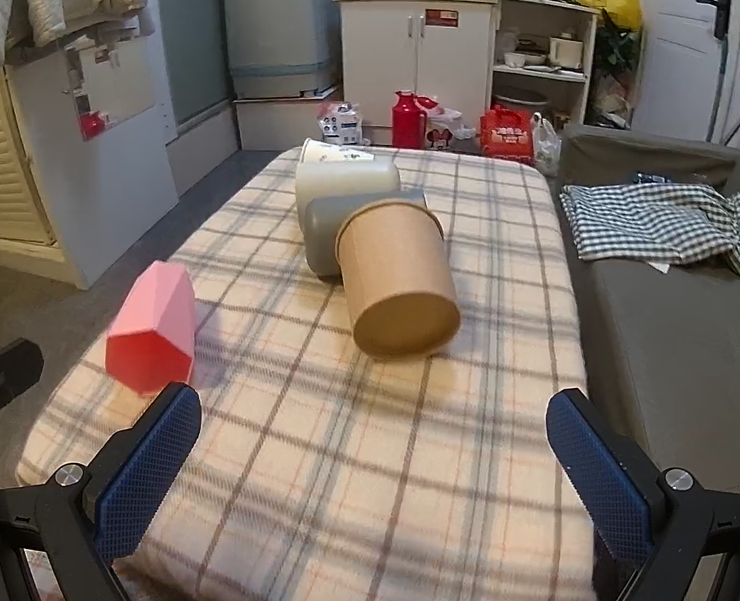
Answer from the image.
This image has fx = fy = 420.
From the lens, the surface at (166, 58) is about 135cm away.
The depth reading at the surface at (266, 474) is 23cm.
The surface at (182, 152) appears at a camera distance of 160cm.
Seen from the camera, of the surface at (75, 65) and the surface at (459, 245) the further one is the surface at (75, 65).
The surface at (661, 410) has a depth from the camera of 46cm.
